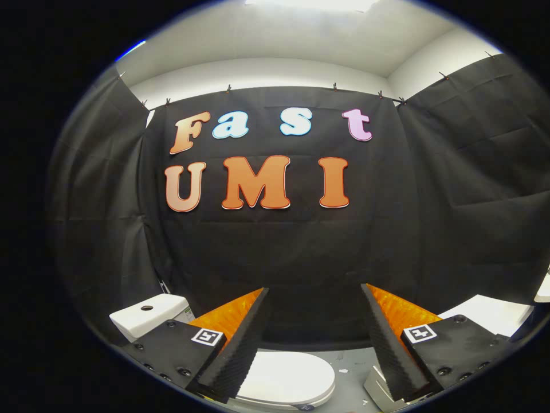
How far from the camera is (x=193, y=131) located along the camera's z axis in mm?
1210

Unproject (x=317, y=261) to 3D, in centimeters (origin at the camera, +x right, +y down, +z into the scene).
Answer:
(23.1, 35.8, 99.5)

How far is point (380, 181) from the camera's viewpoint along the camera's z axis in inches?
41.75

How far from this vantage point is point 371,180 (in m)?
1.062

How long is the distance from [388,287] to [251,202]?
3.378 feet

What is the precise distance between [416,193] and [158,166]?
1865 mm

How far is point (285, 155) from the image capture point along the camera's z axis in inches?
43.93

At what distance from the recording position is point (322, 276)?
3.220ft

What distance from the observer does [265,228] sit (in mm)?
1048

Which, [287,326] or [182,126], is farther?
[182,126]

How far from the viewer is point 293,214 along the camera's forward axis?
3.439ft

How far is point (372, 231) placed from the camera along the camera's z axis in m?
0.996

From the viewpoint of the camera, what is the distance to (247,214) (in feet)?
3.505

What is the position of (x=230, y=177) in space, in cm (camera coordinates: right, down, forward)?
(-27.4, -19.9, 110.8)

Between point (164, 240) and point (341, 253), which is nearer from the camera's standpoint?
point (341, 253)

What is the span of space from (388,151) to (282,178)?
794mm

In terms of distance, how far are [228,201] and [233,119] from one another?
68.9cm

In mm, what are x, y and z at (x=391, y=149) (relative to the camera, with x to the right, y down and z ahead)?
(810, -493, 1110)

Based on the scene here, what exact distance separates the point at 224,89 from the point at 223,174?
105.7cm

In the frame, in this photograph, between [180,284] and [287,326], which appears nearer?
[287,326]

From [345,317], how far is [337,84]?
7.465ft
